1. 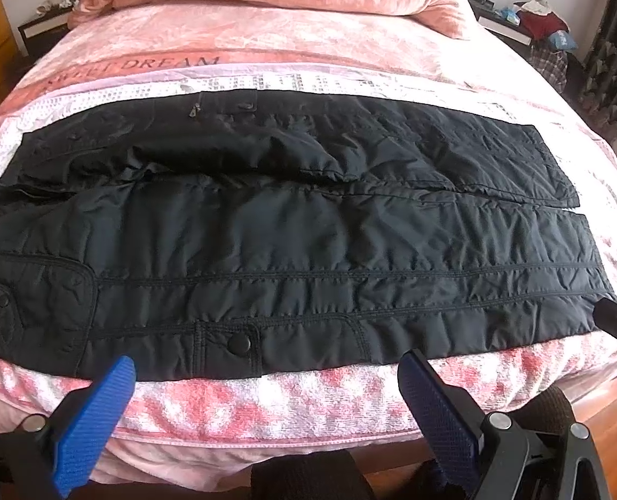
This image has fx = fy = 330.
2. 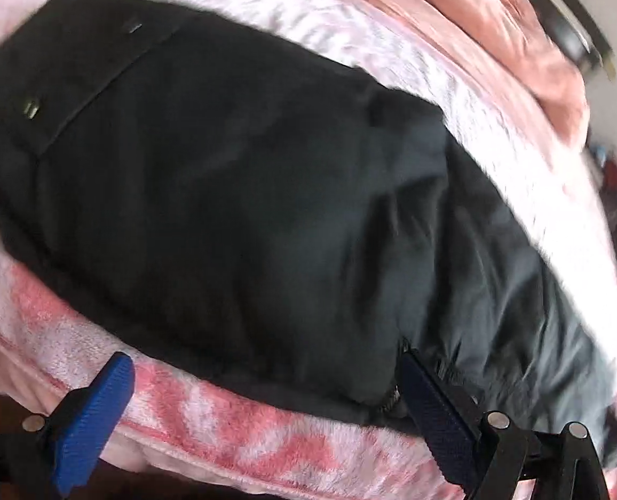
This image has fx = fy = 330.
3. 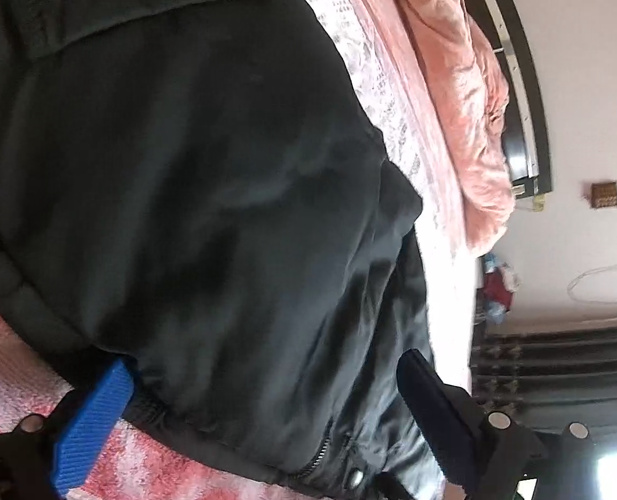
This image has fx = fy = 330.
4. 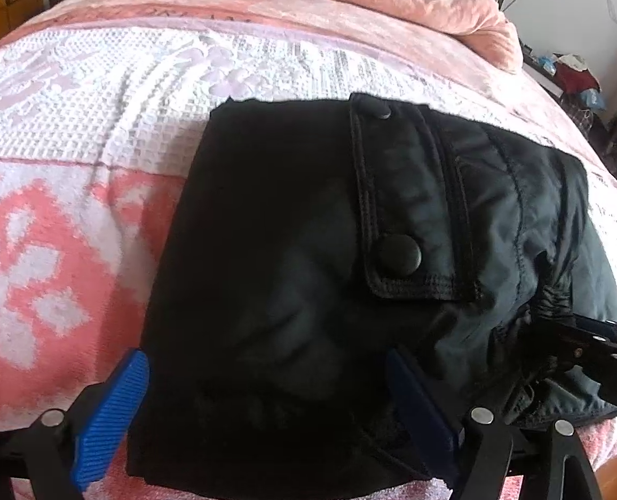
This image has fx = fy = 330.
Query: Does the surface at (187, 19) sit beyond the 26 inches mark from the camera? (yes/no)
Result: No
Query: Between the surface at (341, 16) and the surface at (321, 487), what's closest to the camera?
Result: The surface at (321, 487)
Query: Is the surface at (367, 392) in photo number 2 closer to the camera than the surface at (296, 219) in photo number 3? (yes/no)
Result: No
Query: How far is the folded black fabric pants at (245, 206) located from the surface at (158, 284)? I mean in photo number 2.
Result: Approx. 2.1 inches
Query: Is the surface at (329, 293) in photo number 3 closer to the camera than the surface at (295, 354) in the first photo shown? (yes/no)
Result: Yes
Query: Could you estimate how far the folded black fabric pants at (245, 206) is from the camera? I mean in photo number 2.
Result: Approx. 5.9 inches
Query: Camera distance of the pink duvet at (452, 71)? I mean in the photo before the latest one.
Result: Approx. 30.2 inches
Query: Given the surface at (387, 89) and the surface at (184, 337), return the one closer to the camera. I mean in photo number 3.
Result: The surface at (184, 337)
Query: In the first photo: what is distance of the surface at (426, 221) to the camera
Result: Approx. 14.7 inches
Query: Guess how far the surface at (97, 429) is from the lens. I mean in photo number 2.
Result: Approx. 2.6 inches
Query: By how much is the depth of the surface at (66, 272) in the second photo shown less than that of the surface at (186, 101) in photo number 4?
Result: 6.0 inches
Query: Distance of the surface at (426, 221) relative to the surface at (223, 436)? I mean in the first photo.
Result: Approx. 12.3 inches
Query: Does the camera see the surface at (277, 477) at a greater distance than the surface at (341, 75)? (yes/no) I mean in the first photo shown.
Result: No
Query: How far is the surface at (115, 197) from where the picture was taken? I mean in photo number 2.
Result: Approx. 5.0 inches
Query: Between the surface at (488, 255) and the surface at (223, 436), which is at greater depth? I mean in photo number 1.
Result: The surface at (488, 255)
